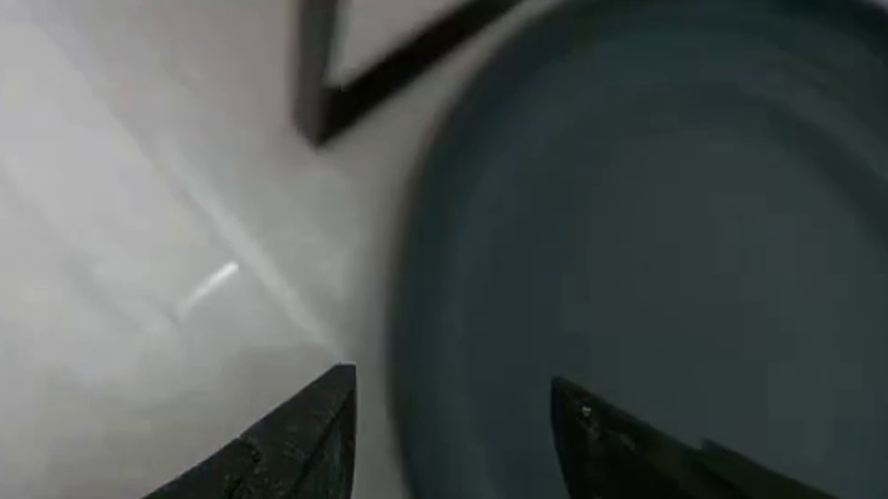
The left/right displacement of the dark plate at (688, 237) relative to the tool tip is 7.8 cm right.
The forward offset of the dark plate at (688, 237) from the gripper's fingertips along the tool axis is 7.2 cm.
